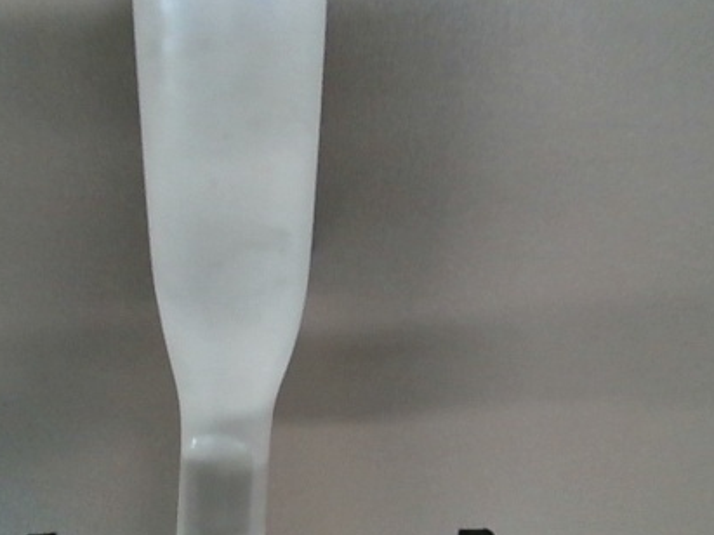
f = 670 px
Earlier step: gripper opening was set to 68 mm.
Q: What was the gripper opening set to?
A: 68 mm
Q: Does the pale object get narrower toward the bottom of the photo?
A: Yes, it tapers to a narrower part near the bottom.
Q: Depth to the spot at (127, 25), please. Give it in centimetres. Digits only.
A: 17.8
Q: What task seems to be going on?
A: Probably reaching for a handled tool
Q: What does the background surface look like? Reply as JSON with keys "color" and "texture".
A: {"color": "grey", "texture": "smooth"}
